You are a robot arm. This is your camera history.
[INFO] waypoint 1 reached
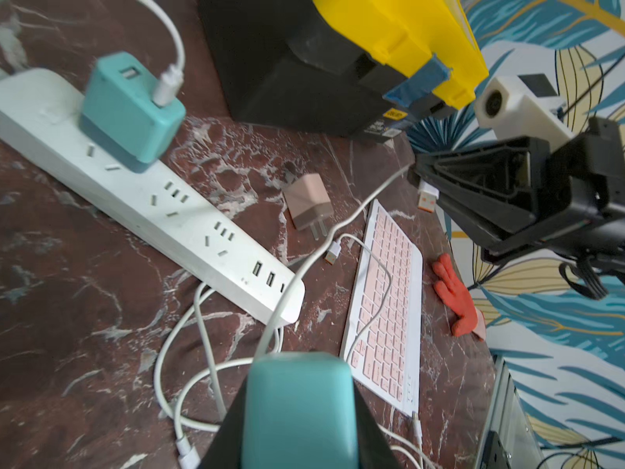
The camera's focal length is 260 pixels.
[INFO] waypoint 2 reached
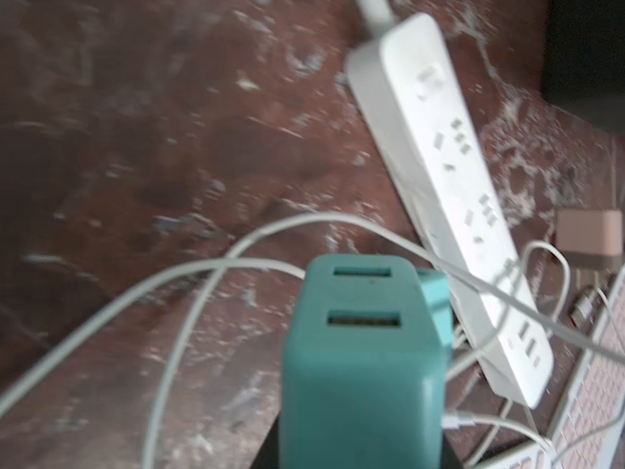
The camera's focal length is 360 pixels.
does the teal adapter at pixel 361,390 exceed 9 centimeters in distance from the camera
No.
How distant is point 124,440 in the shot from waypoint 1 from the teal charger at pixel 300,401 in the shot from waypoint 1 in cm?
14.4 centimeters or so.
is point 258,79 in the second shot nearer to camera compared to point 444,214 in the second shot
Yes.
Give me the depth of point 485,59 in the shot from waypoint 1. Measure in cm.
About 57.5 centimeters.
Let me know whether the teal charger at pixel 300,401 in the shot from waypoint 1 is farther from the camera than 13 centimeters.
No.
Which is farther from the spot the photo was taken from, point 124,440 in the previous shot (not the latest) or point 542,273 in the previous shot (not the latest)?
Point 542,273 in the previous shot (not the latest), I'd say.
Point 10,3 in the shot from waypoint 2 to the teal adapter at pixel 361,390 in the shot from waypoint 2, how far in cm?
roughly 12.9 centimeters
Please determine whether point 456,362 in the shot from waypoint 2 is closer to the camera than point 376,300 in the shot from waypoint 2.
No.
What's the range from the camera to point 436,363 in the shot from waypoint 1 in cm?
It's about 42.1 centimeters away.
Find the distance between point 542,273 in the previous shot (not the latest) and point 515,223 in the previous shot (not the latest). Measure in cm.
Around 54.1 centimeters.
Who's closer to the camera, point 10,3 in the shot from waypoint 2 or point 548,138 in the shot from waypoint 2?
Point 10,3 in the shot from waypoint 2, it seems.
